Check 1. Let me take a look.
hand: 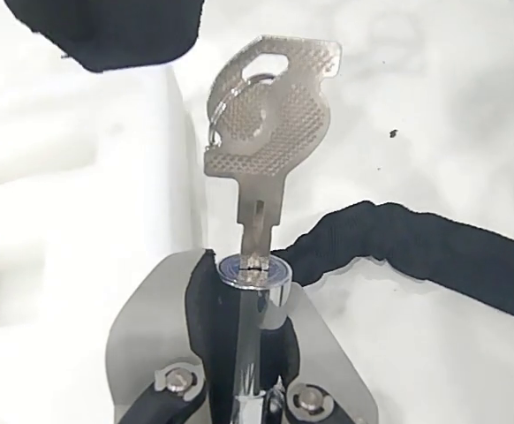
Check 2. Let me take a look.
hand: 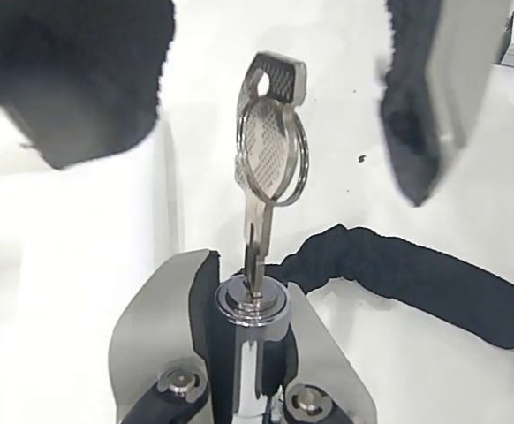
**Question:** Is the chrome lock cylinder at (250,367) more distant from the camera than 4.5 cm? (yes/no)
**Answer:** yes

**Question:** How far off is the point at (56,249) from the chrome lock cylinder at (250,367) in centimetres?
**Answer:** around 16.4 cm

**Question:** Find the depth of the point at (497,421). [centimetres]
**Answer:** around 19.4 cm

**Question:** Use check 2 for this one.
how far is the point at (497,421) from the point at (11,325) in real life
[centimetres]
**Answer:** around 24.7 cm

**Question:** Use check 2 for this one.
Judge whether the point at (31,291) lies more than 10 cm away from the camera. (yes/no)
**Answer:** yes

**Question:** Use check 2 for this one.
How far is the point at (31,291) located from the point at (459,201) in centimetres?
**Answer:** around 25.7 cm

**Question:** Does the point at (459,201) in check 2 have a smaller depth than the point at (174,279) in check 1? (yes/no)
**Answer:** no

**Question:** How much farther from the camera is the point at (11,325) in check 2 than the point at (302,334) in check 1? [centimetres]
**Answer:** 9.0 cm

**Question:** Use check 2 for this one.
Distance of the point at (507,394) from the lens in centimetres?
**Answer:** around 20.2 cm

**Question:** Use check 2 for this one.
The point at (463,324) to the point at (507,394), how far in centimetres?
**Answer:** around 4.2 cm

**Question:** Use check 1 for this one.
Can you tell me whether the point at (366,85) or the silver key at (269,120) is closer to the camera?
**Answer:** the silver key at (269,120)

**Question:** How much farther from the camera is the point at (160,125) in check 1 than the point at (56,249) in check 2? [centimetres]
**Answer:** 3.6 cm

